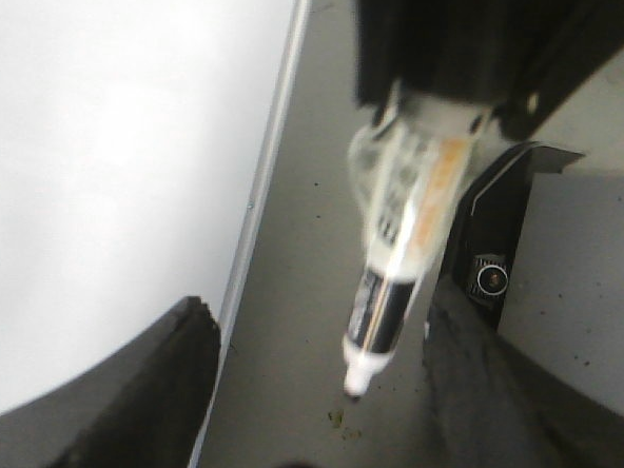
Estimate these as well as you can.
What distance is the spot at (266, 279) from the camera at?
42.4 in
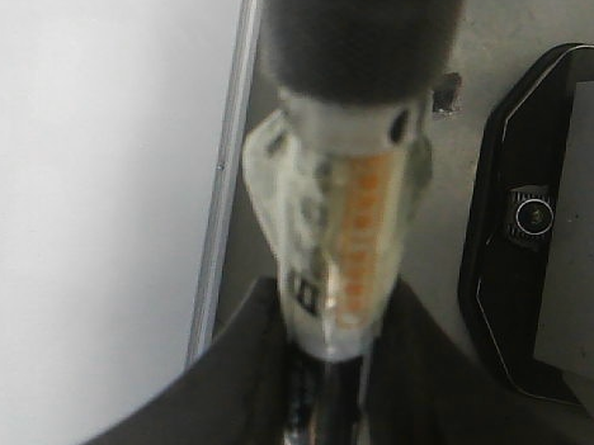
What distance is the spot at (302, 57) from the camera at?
2.7 in
